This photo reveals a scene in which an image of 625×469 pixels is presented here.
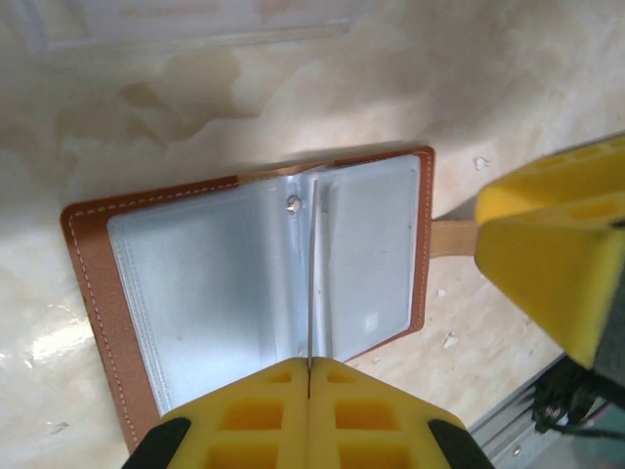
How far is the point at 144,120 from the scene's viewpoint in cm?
12.2

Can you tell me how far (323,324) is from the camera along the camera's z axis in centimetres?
17.5

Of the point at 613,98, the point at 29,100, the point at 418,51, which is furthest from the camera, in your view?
the point at 613,98

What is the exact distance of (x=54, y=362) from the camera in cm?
13.1

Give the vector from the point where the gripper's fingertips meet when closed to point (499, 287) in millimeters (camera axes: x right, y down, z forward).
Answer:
(55, -20, 17)

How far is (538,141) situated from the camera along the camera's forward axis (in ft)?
0.77

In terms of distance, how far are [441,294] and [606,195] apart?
0.465 ft

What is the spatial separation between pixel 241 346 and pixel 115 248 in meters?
0.06

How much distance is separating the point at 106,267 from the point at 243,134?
0.07 meters

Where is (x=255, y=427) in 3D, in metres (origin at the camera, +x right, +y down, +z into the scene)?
(-0.010, 0.036, 0.072)

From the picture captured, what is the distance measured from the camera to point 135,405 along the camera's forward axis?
14.0 centimetres

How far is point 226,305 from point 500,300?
0.691 ft

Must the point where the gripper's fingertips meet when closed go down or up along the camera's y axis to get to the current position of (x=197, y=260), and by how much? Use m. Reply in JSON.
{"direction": "up", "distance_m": 0.026}

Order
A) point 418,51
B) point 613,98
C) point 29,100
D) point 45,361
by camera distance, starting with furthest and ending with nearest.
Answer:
point 613,98 → point 418,51 → point 45,361 → point 29,100

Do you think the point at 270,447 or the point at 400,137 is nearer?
the point at 270,447

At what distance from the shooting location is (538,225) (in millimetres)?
97

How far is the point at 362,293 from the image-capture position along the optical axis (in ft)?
0.60

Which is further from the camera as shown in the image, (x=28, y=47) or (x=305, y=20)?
(x=305, y=20)

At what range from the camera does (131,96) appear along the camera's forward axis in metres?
0.12

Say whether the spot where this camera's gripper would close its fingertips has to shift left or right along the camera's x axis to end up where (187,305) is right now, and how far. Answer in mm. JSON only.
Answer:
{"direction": "left", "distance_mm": 43}

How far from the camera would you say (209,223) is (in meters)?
0.13

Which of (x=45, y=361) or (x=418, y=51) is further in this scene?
(x=418, y=51)

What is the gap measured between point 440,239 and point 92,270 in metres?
0.17

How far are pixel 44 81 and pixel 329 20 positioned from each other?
0.10 meters

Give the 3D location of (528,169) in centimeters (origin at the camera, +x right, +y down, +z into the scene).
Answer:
(8.4, -2.6, 14.4)

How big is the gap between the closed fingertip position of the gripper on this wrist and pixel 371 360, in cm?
13.3

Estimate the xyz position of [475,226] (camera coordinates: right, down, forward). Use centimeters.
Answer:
(9.9, -0.7, 22.3)
